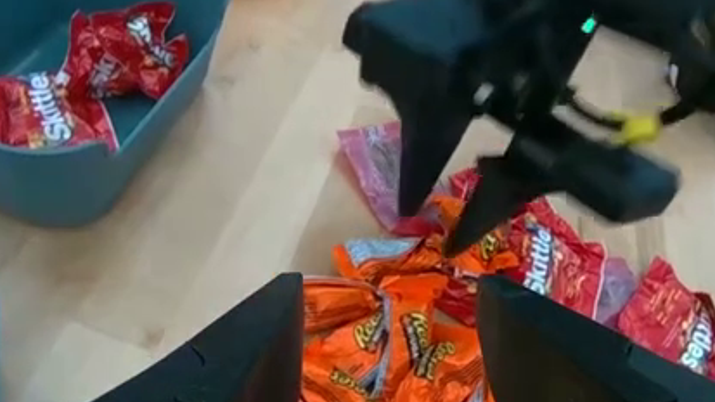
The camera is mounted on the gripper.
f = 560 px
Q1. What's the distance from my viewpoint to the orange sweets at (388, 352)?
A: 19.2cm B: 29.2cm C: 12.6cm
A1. B

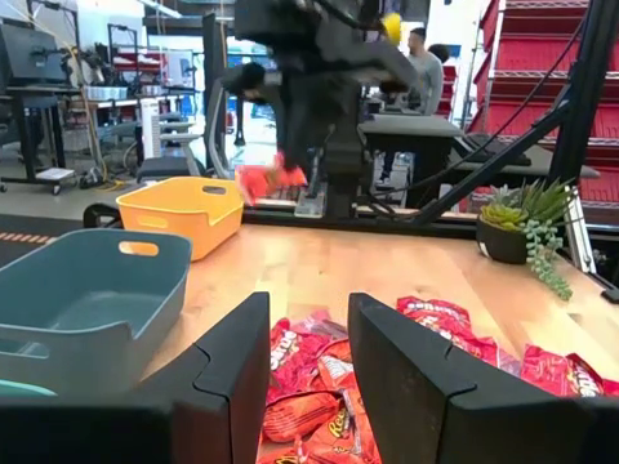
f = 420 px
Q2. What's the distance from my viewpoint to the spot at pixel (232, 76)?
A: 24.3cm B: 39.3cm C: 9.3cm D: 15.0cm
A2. B

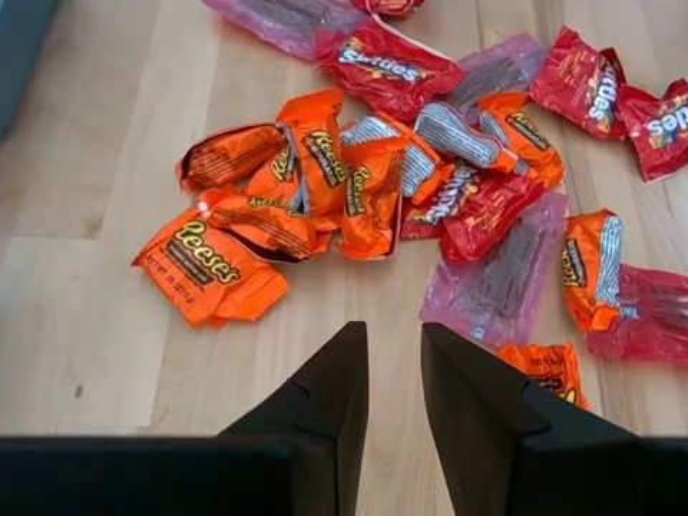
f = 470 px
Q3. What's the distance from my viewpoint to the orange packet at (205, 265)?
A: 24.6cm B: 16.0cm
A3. A

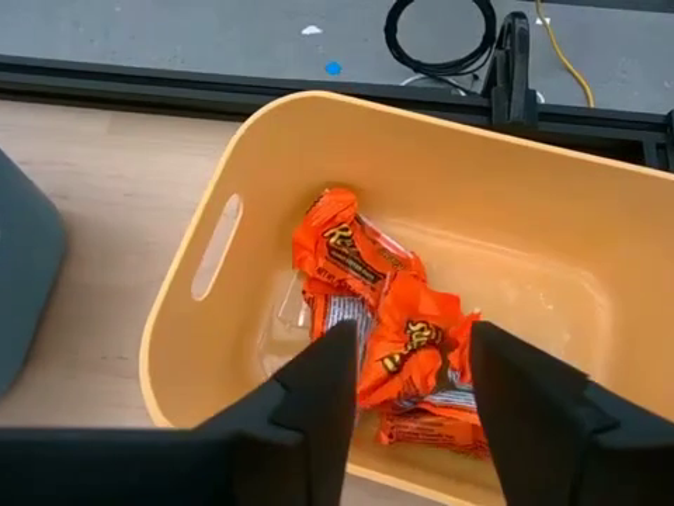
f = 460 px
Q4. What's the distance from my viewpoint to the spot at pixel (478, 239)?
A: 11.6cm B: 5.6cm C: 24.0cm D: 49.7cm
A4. C

